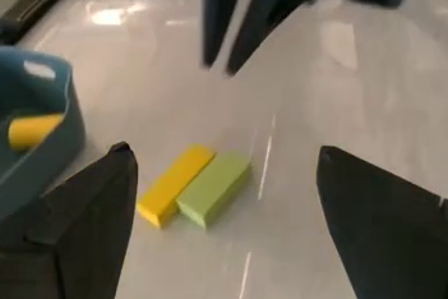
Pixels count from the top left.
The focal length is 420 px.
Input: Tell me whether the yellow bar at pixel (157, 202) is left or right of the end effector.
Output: left
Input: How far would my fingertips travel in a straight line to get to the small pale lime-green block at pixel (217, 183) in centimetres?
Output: 22.5 centimeters
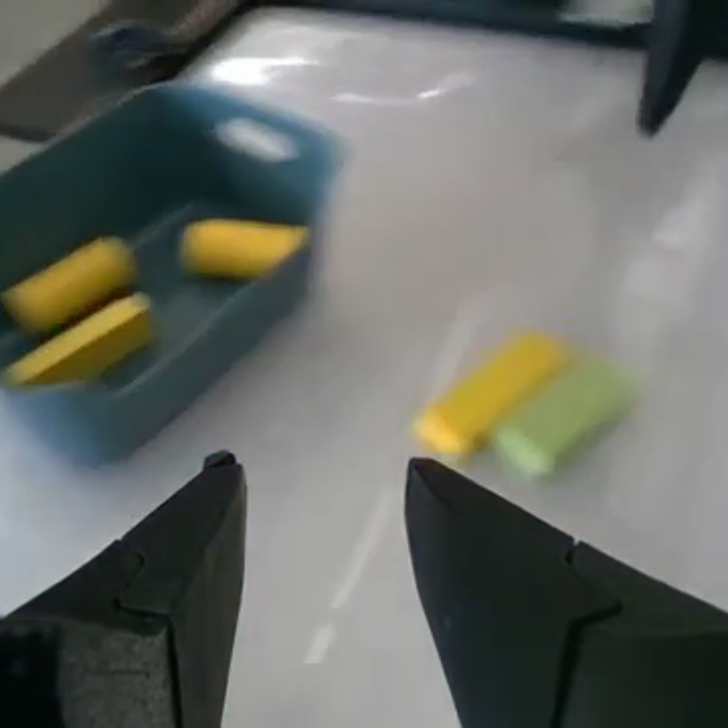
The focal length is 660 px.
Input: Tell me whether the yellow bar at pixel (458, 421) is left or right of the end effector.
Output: right
